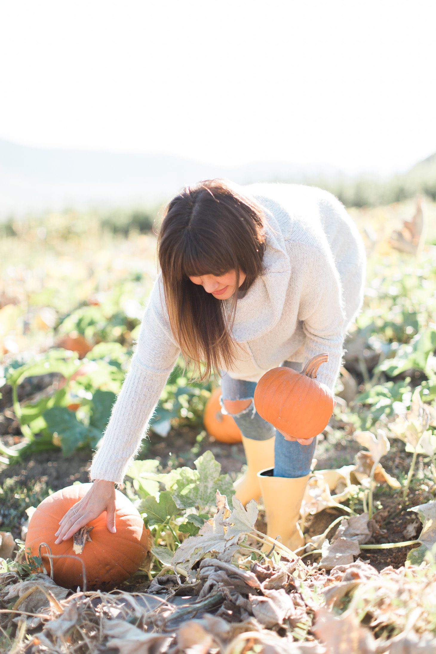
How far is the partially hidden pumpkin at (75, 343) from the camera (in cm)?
403.9
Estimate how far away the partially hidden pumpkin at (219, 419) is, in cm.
296.3
